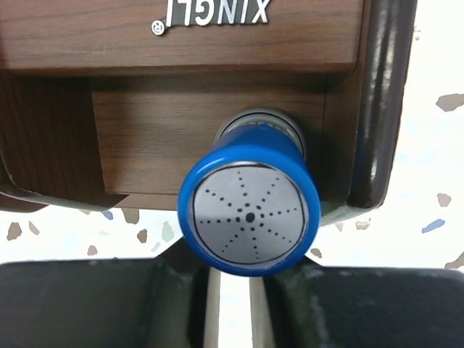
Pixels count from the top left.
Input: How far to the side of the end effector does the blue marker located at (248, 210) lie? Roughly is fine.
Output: 3 millimeters to the right.
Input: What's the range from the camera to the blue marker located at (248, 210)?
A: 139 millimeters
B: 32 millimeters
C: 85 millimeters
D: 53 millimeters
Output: D
